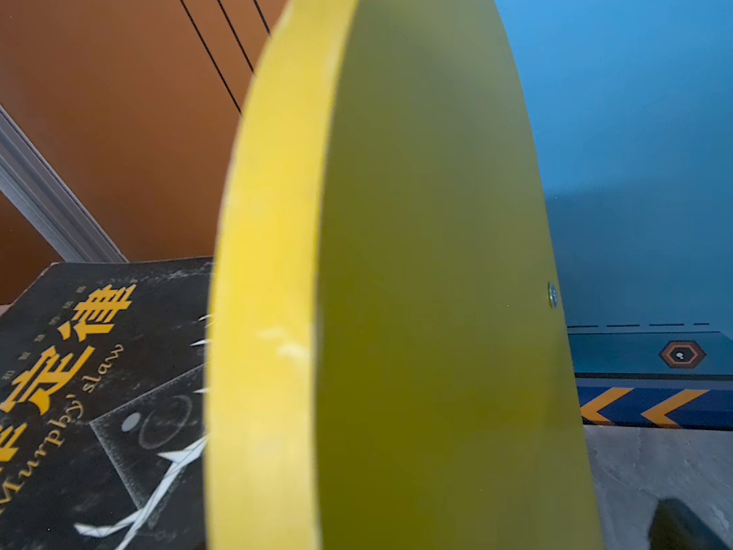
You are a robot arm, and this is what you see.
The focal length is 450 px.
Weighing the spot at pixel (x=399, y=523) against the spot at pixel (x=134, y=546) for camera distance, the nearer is the spot at pixel (x=399, y=523).
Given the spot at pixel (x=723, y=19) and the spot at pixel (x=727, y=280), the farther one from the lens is the spot at pixel (x=727, y=280).
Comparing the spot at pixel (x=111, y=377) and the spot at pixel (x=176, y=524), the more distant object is the spot at pixel (x=111, y=377).
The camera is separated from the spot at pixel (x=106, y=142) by 23.5 inches.
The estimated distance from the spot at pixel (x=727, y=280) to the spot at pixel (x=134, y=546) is 18.8 inches.
